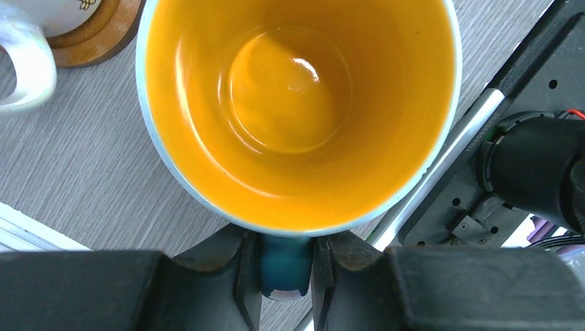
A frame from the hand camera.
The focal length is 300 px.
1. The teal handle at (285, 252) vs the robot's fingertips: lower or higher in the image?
lower
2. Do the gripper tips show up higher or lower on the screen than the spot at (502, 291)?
higher
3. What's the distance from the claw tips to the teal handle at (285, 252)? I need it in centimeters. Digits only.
4.6
